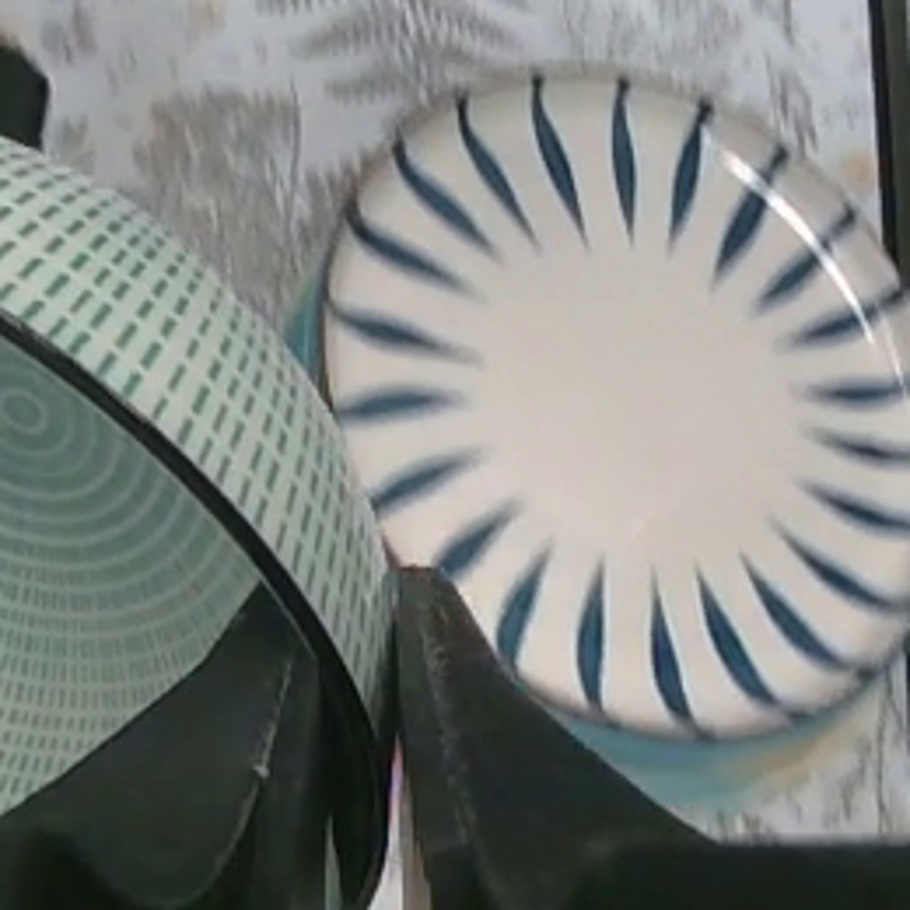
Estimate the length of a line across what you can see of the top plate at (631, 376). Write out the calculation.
Physical size ≈ 20.4 cm
Opposite edges: (390, 151), (899, 647)
Size in the image = √((899 - 390)² + (647 - 151)²) = 711 px
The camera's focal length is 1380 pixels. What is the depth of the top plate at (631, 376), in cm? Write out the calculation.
Distance from the camera = focal length · physical size / size in the image = 1380 · 20.4 / 711 = 39.6 cm
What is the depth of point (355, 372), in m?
0.370
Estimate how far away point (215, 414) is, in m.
0.112
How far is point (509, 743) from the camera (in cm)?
9.3
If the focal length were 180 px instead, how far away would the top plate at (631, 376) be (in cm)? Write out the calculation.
Distance from the camera = focal length · physical size / size in the image = 180 · 20.4 / 711 = 5.2 cm
